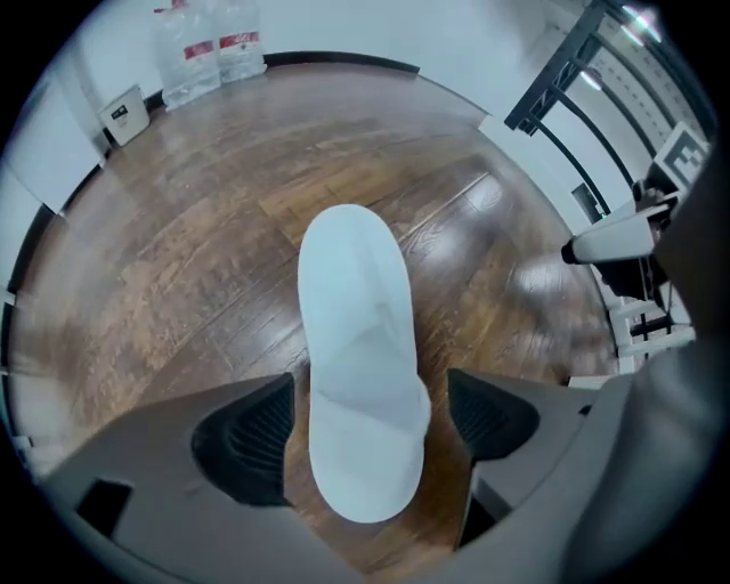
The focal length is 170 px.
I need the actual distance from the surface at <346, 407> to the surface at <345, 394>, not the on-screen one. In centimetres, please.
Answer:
1.1
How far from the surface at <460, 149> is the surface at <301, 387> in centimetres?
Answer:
65.3
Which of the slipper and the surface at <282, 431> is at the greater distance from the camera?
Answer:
slipper
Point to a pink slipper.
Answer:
No pink slipper visible.
